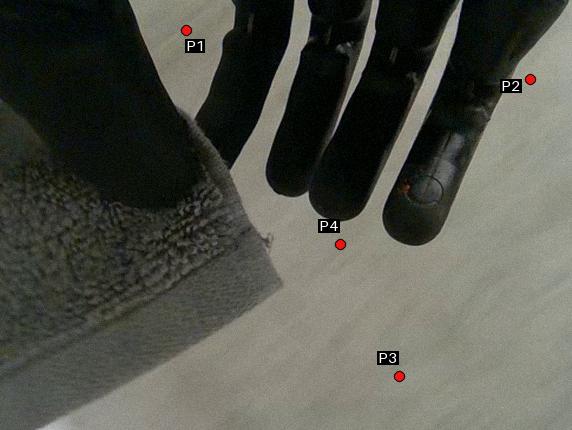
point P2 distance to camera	532 millimetres
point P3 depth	506 millimetres
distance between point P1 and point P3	471 millimetres
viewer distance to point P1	562 millimetres
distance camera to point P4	524 millimetres
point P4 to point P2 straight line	283 millimetres
